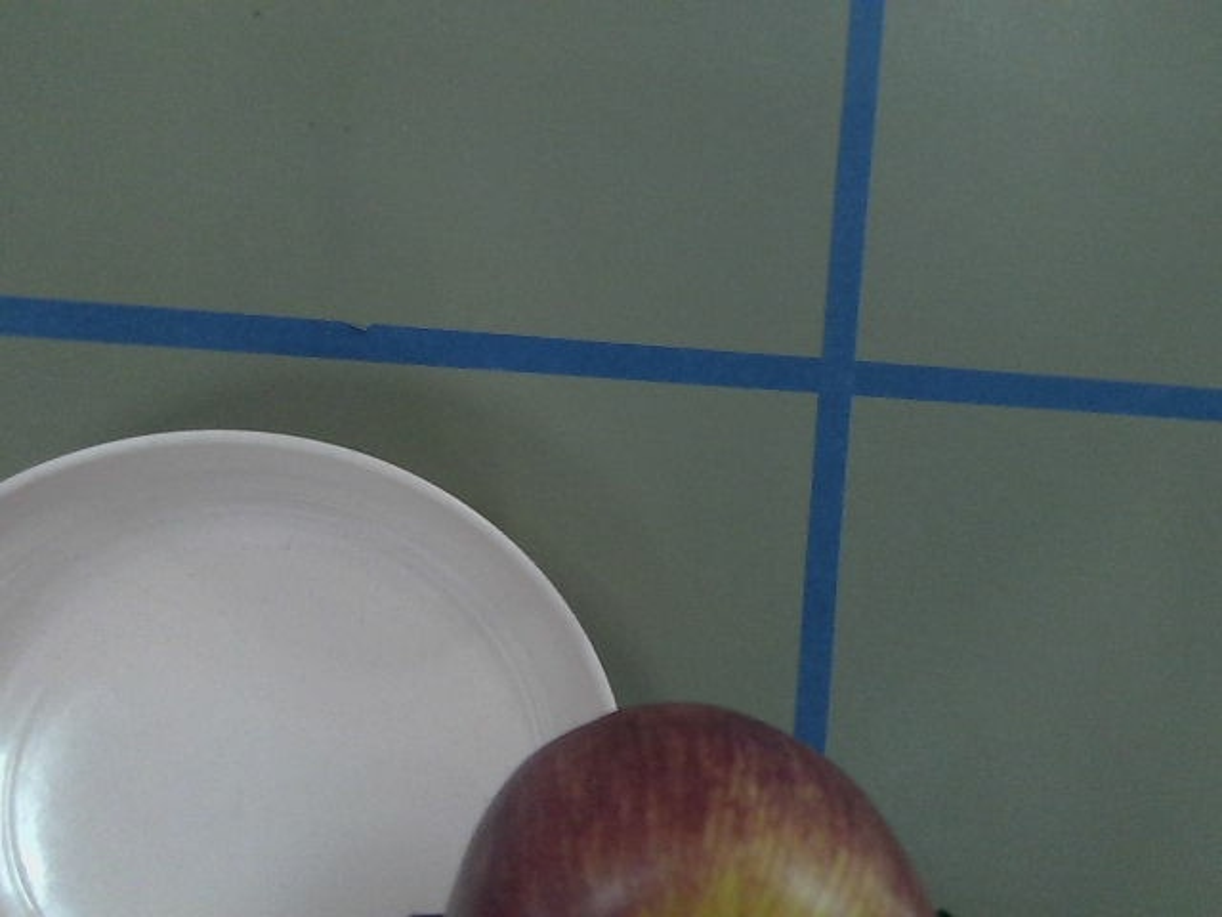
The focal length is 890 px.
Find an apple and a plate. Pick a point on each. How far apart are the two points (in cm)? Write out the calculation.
Apple: pixel (663, 810), depth ≈ 14.5 cm
Plate: pixel (281, 663), depth ≈ 23.4 cm
Offset across the image ≈ 9.6 cm
Depth offset = 23.4 − 14.5 = 8.9 cm
Distance = √(offset across the image² + depth offset²) = √(9.6² + 8.9²) = 13.1 cm
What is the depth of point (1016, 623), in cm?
26.6
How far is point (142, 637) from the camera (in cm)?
22.9
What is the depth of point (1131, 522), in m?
0.269
